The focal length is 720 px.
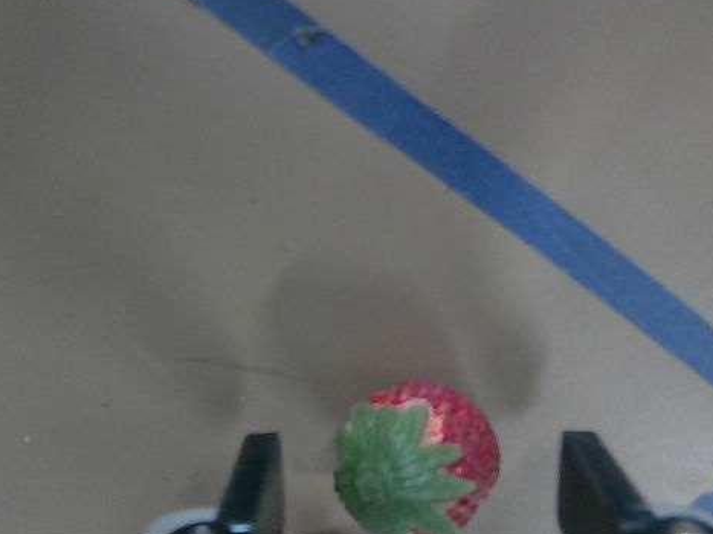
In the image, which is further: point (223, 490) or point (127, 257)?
point (223, 490)

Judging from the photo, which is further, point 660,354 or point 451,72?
point 660,354

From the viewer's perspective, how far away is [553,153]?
135 millimetres

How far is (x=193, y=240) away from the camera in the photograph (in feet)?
0.467

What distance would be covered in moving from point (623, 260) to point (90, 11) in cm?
11.0

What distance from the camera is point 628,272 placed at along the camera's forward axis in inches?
5.66

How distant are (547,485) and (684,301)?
0.173 ft

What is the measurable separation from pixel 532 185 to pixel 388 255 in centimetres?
3.1

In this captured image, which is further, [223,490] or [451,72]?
[223,490]

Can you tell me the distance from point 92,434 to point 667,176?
0.133 m

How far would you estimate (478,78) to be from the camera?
131mm

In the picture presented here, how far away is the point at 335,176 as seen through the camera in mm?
137

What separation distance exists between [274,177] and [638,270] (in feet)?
0.247

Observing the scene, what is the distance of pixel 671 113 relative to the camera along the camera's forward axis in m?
0.133

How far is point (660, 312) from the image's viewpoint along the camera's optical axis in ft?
0.481

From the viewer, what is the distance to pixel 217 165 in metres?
0.137

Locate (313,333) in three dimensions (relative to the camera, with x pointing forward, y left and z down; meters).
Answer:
(0.150, 0.009, 0.014)

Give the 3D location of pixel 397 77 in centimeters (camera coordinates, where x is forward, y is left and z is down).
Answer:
(13.1, -0.8, -3.4)

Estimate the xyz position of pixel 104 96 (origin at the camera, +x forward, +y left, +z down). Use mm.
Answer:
(132, 46, -31)

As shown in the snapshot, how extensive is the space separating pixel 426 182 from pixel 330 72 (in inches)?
1.07

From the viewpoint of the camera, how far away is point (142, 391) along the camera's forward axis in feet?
0.507
